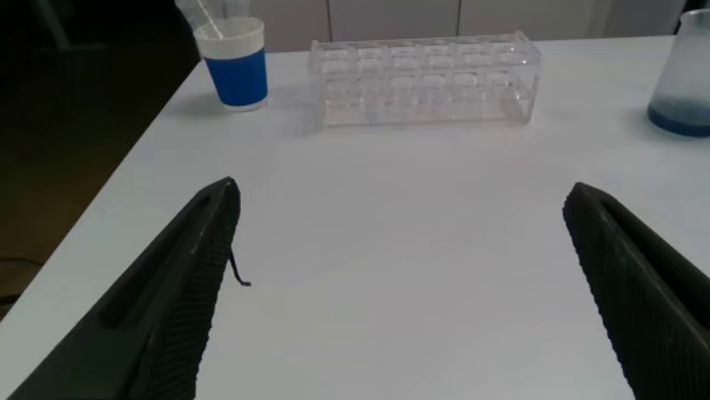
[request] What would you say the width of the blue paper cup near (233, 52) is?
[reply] Around 0.062 m
